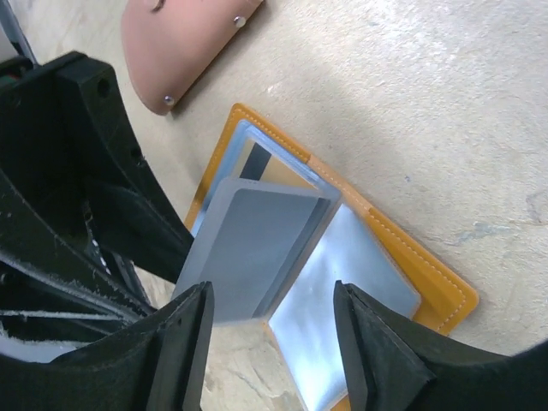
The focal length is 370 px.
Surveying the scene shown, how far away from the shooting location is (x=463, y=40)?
146 mm

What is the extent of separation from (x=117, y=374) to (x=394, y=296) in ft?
0.42

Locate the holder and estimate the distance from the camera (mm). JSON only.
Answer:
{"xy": [424, 267], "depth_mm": 155}

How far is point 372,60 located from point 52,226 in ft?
0.54

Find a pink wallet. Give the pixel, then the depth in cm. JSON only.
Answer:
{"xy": [175, 42], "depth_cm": 22.2}

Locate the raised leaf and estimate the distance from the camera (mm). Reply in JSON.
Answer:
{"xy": [261, 241], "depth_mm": 169}

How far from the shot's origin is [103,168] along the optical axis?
0.540 feet

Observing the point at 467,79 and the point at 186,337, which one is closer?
the point at 186,337

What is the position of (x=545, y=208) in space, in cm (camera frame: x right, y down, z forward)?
(10.0, 0.1, 13.4)

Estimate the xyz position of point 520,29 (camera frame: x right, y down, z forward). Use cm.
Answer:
(9.0, -6.4, 13.4)

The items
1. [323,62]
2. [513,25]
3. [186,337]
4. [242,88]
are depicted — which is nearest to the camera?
[186,337]

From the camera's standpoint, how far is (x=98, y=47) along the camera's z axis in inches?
12.47

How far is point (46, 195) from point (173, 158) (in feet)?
0.37

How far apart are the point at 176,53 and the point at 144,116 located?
2.99 inches

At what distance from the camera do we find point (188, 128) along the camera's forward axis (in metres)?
0.25

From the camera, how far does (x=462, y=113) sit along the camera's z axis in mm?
148

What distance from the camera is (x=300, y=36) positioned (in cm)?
19.2

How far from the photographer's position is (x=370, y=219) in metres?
0.17

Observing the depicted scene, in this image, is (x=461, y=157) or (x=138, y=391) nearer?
(x=138, y=391)

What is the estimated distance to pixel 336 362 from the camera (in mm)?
183
